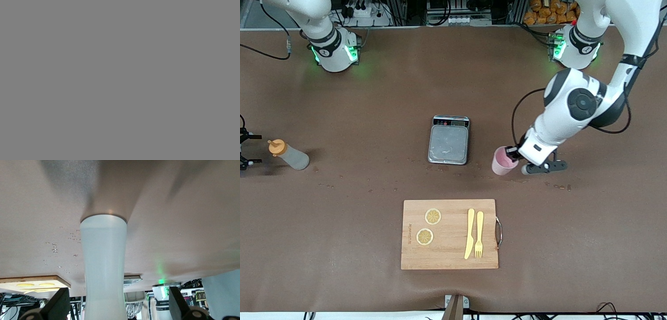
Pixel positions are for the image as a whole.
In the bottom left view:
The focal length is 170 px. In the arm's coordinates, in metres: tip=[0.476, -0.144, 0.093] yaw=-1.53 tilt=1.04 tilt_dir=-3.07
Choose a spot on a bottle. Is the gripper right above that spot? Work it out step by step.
Bottle: pixel (103, 266)
Going straight down, the gripper lands at: (116, 200)
Offset right in the picture ≈ -0.022 m
Offset up in the picture ≈ -0.046 m
Picture right, in the arm's axes = (cos(yaw), sin(yaw)) = (cos(-1.53), sin(-1.53)) = (0.041, -0.999)
Picture up, in the arm's axes = (-sin(yaw), cos(yaw)) = (0.999, 0.041)
Move = offset right × picture right + offset up × picture up = -0.022 × (0.041, -0.999) + (-0.046) × (0.999, 0.041) = (-0.047, 0.020) m
Target = tip + move = (0.476, -0.144) + (-0.047, 0.020) = (0.429, -0.124) m
Length of the move = √((-0.047)² + 0.020²) = 0.051 m
Lined up (within 0.02 m)? 0.051 ≥ 0.02, so no
